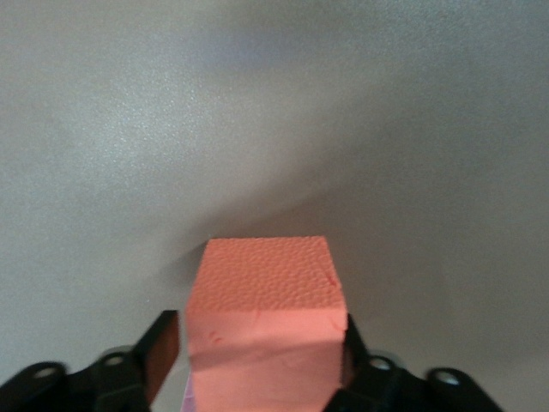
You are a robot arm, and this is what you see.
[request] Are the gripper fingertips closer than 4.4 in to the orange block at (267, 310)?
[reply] Yes.
